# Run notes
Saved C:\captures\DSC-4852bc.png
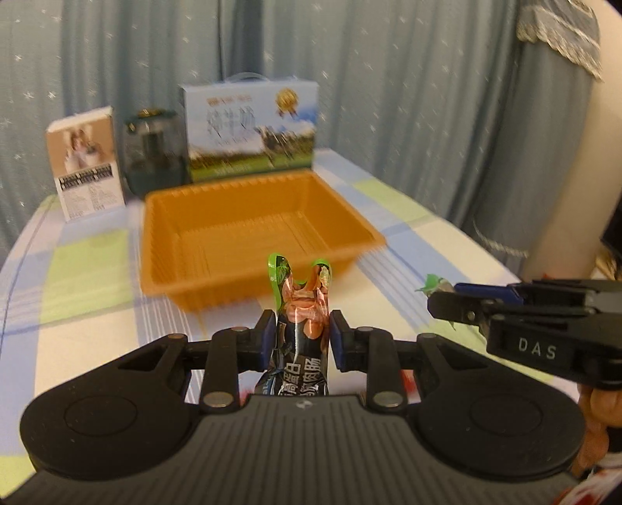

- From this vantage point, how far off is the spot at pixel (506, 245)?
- approx. 1154mm
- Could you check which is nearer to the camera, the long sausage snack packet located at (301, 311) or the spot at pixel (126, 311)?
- the long sausage snack packet located at (301, 311)
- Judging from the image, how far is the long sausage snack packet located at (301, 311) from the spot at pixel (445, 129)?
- approx. 1181mm
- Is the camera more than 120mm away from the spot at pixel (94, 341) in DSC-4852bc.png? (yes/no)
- yes
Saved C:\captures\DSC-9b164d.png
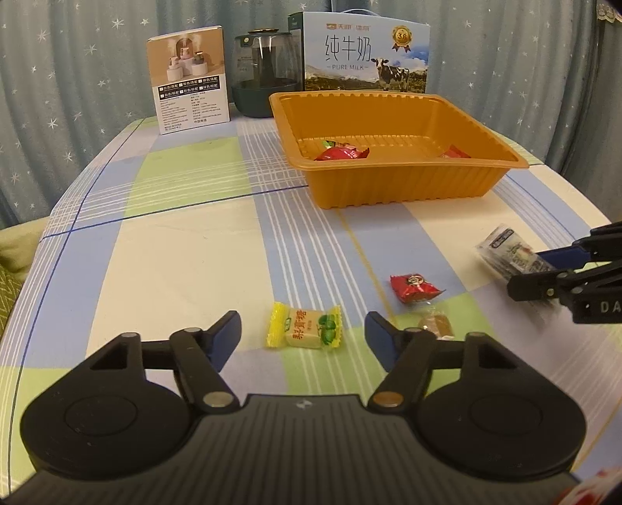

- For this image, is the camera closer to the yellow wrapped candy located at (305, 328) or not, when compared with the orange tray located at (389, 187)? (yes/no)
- yes
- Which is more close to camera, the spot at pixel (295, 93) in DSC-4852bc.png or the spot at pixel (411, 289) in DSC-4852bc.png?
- the spot at pixel (411, 289) in DSC-4852bc.png
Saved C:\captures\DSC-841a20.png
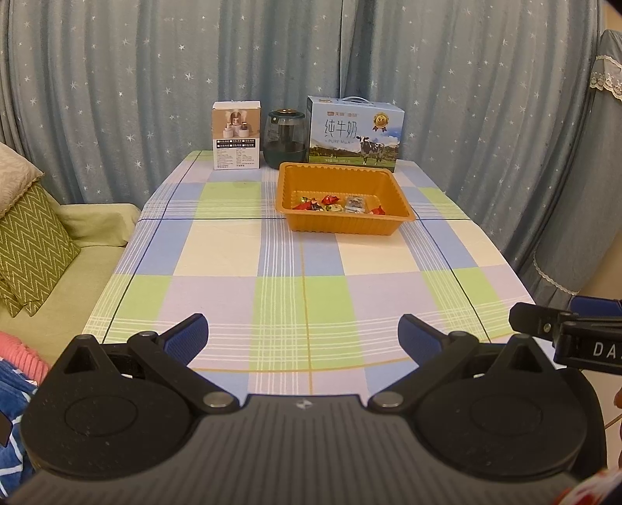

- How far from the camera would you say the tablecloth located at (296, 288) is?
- approx. 459mm
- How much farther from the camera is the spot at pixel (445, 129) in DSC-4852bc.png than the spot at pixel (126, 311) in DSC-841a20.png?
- 641mm
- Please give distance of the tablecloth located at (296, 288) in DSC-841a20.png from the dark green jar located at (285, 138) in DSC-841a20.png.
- approx. 484mm
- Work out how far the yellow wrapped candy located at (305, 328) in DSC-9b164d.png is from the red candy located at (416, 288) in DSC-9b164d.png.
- approx. 77mm
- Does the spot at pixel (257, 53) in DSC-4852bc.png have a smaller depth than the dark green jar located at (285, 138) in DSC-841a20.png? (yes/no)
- yes
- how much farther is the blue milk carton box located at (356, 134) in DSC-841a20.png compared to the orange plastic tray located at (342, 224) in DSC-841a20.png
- approx. 220mm
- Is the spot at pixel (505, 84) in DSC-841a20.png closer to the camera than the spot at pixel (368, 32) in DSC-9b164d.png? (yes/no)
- no
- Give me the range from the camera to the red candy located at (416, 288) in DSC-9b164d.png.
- approx. 180mm
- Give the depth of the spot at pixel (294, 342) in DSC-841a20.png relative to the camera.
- approx. 377mm
